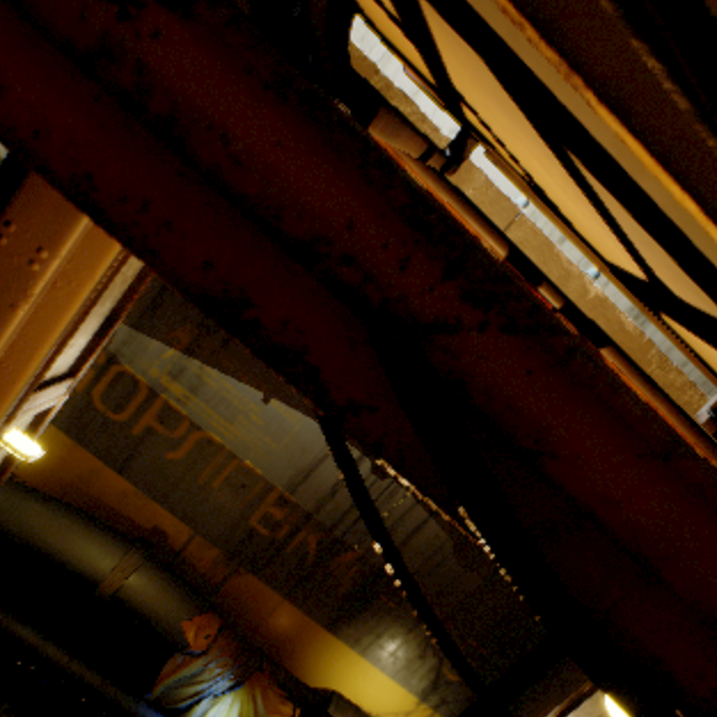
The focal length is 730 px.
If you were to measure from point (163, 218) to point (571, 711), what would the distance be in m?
4.52

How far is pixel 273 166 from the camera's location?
567 mm

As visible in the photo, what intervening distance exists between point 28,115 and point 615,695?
2.27ft

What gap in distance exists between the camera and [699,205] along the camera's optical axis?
66 cm

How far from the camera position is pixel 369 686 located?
1123 centimetres

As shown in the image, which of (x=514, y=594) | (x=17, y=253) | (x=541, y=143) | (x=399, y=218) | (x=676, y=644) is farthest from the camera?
(x=514, y=594)

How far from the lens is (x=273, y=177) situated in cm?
57

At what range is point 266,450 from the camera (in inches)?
423

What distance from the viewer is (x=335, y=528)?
10786 mm

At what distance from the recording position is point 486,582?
34.5ft

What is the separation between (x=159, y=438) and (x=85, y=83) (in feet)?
35.3

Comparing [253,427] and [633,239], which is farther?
[253,427]

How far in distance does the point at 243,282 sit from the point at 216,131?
0.12 metres

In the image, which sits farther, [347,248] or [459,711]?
[459,711]

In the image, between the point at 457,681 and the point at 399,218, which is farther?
the point at 457,681

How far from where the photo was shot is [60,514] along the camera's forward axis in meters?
10.3

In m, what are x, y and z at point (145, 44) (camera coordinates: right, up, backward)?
(-0.13, 0.20, -0.57)

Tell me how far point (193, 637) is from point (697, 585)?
10.6 m

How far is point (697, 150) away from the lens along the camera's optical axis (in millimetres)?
650

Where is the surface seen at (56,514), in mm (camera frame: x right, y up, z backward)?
(-3868, -2137, -10308)

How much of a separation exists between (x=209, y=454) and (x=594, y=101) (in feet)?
34.8

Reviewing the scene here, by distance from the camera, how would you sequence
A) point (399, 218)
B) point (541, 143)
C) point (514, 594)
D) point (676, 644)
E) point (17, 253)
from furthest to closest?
point (514, 594) → point (17, 253) → point (541, 143) → point (676, 644) → point (399, 218)

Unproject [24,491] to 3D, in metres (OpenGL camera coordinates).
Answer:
(-4.28, -1.85, -10.45)
